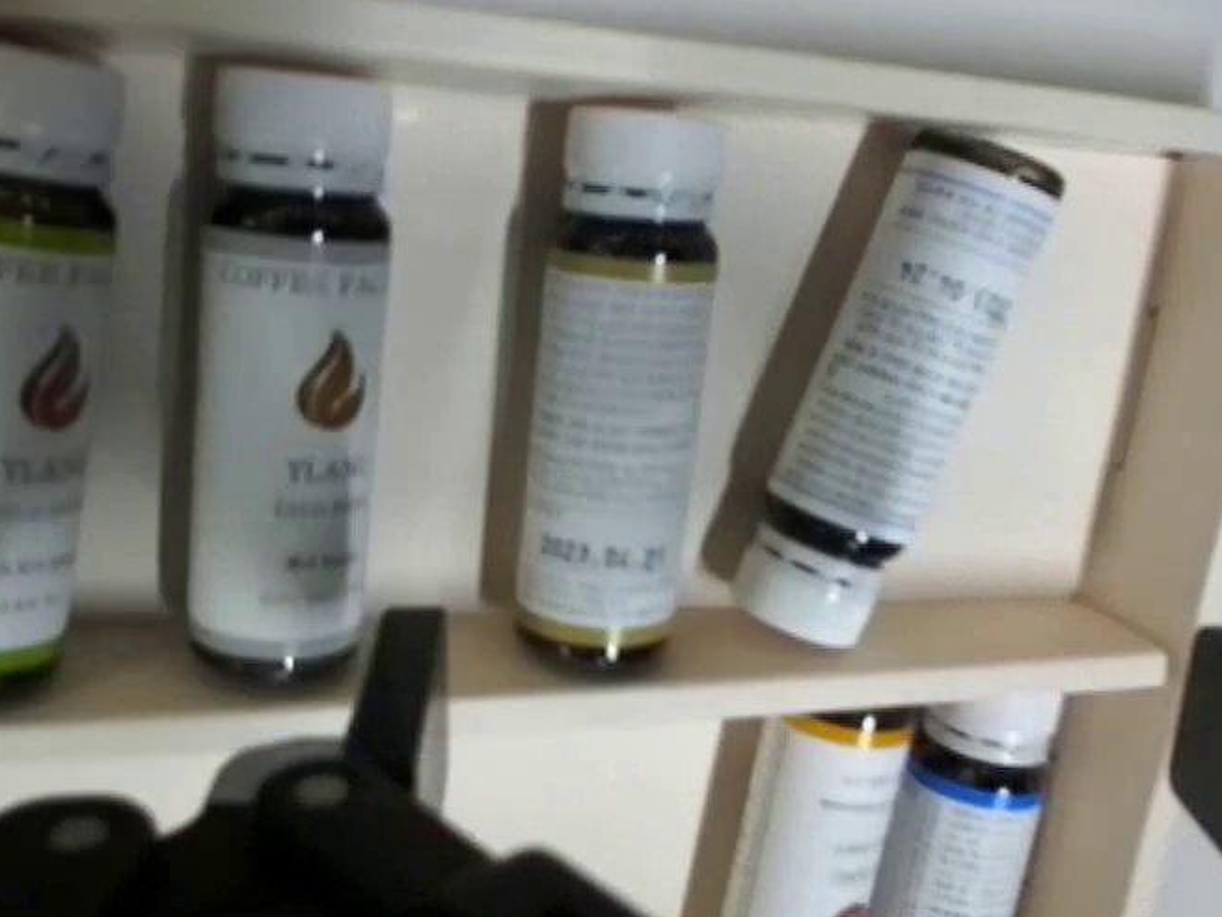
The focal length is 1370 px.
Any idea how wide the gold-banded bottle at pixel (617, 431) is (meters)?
0.024 m
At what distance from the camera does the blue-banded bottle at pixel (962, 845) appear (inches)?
9.2 in
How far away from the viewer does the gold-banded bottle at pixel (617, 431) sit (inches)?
7.4 in
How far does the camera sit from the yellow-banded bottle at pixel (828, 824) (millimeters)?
221 mm
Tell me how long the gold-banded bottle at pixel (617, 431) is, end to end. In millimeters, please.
76 mm
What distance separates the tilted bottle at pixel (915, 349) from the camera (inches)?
8.0 in
